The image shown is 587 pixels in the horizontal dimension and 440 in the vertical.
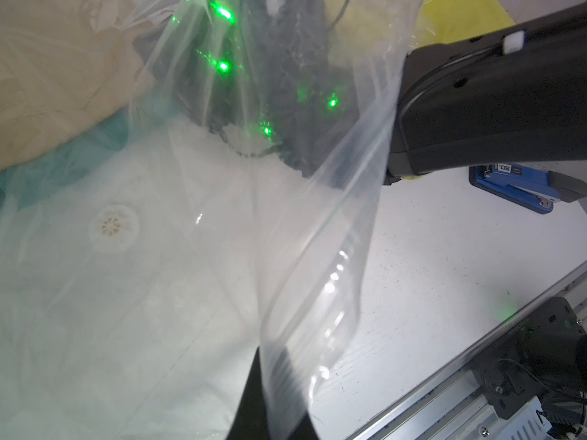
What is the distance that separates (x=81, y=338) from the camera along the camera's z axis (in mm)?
239

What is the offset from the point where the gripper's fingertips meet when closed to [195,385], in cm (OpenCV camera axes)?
(-9.8, 11.8, 16.3)

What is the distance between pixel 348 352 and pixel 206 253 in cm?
21.0

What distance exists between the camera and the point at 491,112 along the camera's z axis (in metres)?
0.131

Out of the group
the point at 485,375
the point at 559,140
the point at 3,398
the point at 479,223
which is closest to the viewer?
the point at 559,140

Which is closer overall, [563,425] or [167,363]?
[167,363]

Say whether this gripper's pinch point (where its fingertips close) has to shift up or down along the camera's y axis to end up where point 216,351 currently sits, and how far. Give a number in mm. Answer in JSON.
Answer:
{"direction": "down", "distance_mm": 89}

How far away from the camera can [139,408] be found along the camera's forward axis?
0.240 metres

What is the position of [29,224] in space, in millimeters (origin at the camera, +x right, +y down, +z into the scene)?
(-292, 5, 248)

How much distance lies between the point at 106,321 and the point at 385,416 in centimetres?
33.7

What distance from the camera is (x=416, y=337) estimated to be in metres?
0.343

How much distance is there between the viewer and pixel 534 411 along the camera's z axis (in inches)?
14.01

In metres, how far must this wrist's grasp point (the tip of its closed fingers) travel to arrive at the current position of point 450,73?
0.170

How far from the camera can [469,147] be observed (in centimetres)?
14.2

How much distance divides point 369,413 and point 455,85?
1.072 ft

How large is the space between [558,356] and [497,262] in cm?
12.2

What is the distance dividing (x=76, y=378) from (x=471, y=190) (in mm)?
581

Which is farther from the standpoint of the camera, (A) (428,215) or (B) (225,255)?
(A) (428,215)

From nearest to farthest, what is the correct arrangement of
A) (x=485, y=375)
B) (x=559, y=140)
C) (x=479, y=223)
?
1. (x=559, y=140)
2. (x=485, y=375)
3. (x=479, y=223)

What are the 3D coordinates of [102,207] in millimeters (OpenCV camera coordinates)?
(-225, -13, 272)

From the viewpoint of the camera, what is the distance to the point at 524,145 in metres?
0.125

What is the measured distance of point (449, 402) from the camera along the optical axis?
33.5 centimetres

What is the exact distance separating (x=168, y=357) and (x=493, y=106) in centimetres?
32.8

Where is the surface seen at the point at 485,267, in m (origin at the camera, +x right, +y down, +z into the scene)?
(0.290, 0.067, 0.401)

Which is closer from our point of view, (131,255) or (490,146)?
(490,146)

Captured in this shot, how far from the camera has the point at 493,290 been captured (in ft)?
1.295

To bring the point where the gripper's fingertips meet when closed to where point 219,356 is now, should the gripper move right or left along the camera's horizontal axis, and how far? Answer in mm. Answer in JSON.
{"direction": "left", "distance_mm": 76}
